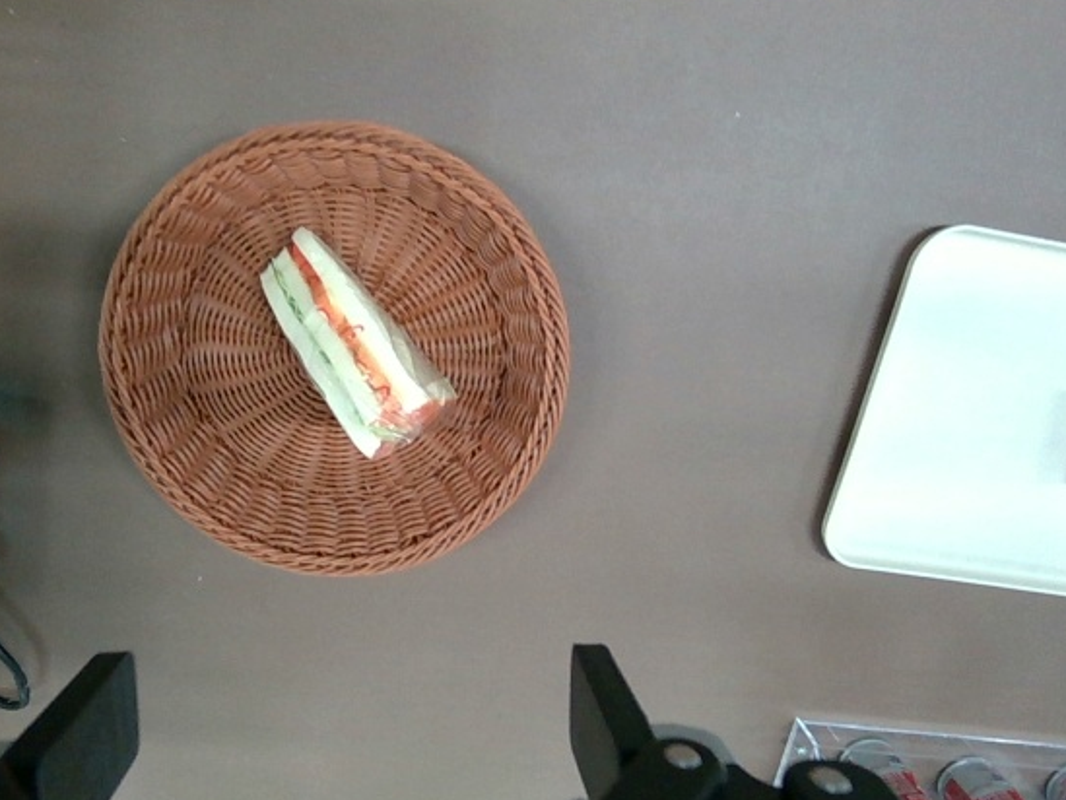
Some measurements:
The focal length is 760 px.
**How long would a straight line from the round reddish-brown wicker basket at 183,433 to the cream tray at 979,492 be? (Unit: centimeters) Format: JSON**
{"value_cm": 60.2}

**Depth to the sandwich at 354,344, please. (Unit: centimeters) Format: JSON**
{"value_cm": 42.9}

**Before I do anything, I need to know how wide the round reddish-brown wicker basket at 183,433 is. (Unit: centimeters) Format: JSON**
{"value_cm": 29.2}

